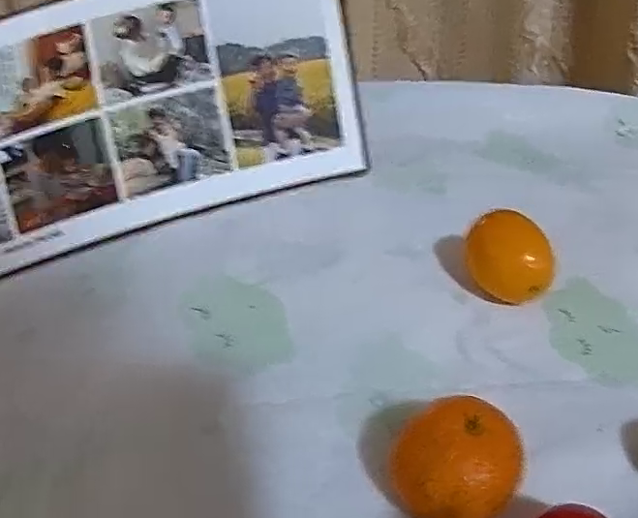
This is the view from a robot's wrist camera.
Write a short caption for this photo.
Citrus fruit and a panel of photographs rest on a pale, green-patterned surface.
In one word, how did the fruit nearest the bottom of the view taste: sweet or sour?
Unknown
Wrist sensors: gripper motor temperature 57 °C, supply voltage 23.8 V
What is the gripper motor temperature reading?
The gripper motor temperature reads 57 °C.
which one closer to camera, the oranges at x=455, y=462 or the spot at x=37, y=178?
the oranges at x=455, y=462
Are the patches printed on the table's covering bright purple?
No, the patches on the table's covering are pale green.
